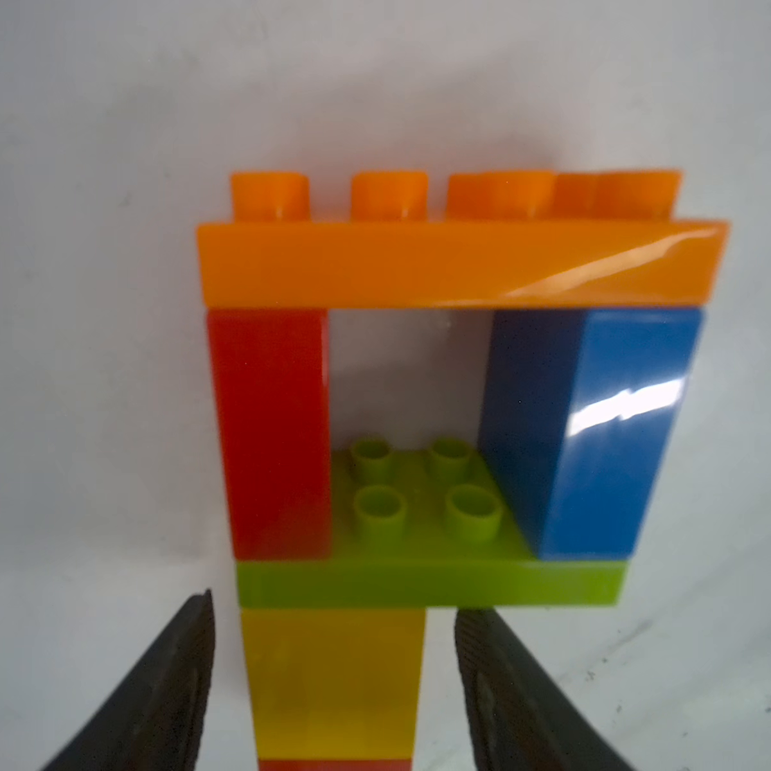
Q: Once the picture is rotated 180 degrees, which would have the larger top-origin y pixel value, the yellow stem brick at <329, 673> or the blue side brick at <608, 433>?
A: the blue side brick
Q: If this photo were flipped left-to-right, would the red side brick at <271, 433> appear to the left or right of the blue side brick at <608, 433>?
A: right
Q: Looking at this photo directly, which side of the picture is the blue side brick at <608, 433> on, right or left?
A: right
